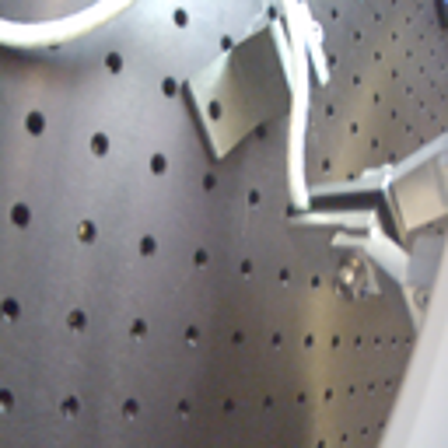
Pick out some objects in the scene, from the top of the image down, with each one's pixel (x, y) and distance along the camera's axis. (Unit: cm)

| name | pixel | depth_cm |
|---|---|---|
| white cable | [68, 29] | 10.3 |
| metal bracket | [243, 89] | 15.9 |

